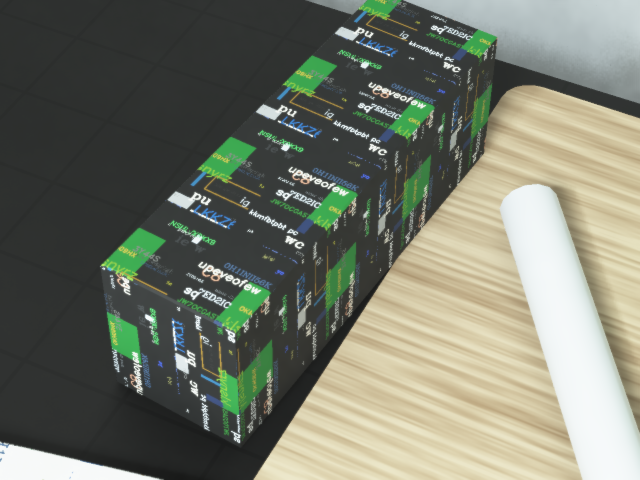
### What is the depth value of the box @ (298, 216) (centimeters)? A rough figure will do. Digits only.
56

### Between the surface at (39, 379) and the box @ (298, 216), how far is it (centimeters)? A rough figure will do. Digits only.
12

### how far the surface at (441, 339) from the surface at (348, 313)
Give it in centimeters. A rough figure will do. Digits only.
4

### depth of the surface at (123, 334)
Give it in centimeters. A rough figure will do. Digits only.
57

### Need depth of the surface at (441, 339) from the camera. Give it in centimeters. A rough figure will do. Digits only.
61

